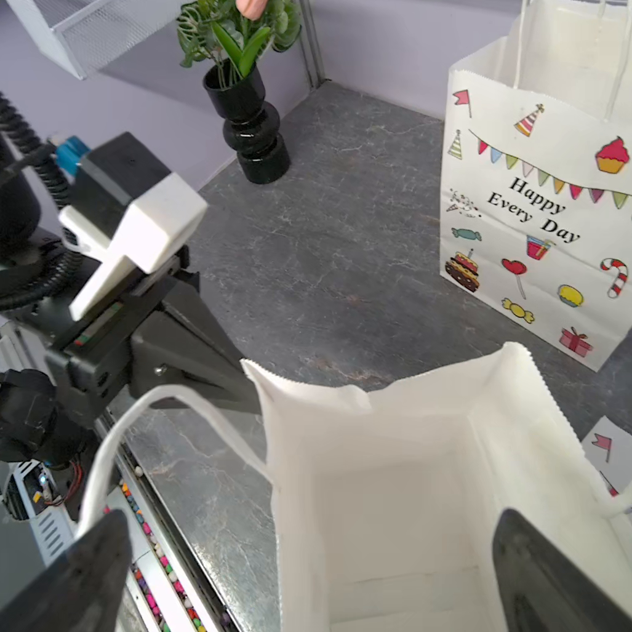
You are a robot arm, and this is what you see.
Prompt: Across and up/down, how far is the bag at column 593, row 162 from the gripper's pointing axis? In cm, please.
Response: right: 20.7 and up: 3.8

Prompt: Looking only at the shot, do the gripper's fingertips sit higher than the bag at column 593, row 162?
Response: no

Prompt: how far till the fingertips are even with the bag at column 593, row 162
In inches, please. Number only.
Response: 10.0

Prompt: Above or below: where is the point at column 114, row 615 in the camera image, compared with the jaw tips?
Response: below

